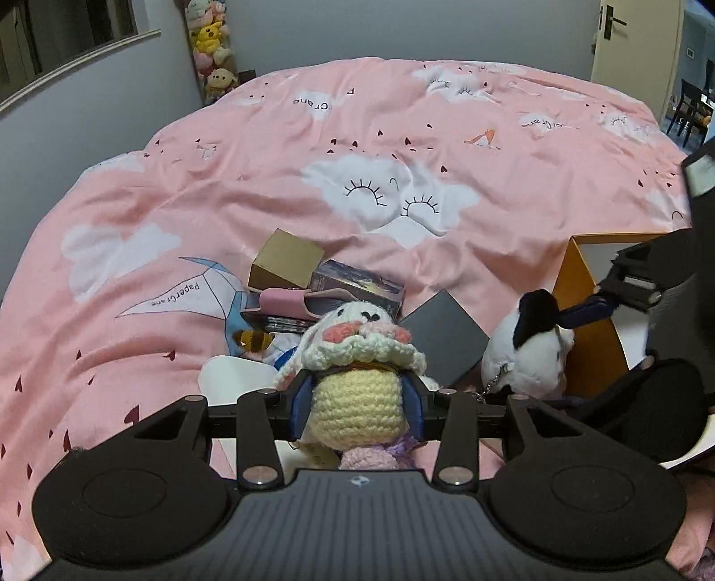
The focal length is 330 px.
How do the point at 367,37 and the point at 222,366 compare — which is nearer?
the point at 222,366

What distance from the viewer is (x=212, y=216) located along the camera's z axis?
1.278 feet

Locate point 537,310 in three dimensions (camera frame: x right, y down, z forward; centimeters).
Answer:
(13.7, 0.8, 23.3)

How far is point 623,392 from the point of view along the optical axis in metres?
0.123

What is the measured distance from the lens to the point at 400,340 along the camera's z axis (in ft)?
0.478

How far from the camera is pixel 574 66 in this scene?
1.440m

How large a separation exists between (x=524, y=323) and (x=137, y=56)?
197.5cm

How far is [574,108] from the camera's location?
741 mm

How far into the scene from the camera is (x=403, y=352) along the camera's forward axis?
0.454 feet

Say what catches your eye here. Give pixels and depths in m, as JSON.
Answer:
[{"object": "crocheted bunny doll", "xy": [355, 357], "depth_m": 0.136}, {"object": "box", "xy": [594, 355], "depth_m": 0.228}, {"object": "pink case", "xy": [286, 299], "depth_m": 0.260}, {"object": "dog", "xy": [529, 352], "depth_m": 0.226}]

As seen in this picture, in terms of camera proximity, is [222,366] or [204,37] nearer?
[222,366]

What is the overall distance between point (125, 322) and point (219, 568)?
246mm

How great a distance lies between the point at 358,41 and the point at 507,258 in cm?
196.1

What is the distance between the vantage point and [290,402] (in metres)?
0.107

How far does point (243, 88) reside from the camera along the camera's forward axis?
88.3cm

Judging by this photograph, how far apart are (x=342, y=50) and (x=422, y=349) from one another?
2.073 metres

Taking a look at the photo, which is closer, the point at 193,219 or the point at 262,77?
the point at 193,219

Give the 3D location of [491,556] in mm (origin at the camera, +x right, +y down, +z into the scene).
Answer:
(21, 41, 39)
